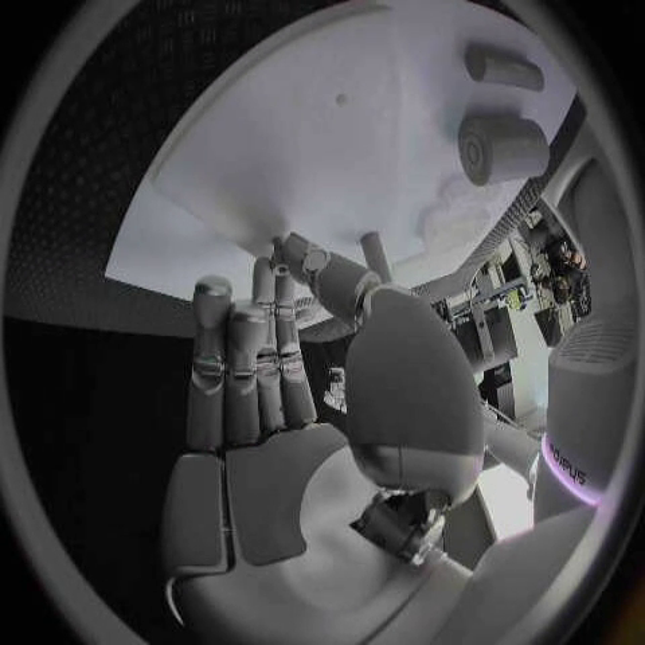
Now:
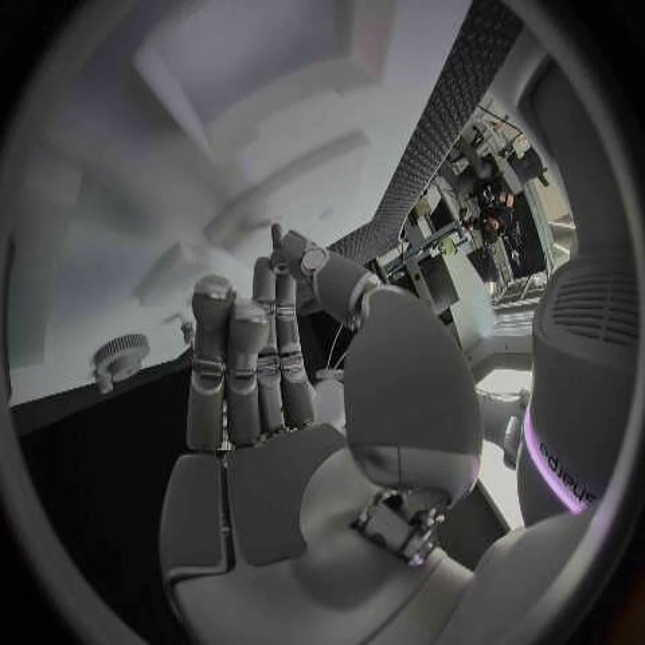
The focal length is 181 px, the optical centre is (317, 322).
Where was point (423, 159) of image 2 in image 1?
[491, 241]
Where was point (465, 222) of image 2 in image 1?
[535, 279]
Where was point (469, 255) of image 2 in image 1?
[536, 315]
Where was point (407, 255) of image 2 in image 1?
[475, 302]
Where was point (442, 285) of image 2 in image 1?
[504, 338]
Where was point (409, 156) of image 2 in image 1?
[483, 241]
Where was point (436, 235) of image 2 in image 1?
[504, 287]
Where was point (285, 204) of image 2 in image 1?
[426, 262]
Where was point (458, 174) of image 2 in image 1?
[532, 226]
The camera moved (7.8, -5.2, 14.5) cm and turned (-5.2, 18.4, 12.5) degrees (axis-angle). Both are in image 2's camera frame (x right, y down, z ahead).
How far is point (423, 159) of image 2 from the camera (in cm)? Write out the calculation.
Match in image 1: (491, 241)
Lens distortion: too large to triangulate
Depth ~ 15.3 cm
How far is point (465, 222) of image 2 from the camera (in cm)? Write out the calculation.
Match in image 1: (535, 279)
Lens distortion: too large to triangulate
Depth ~ 176.1 cm
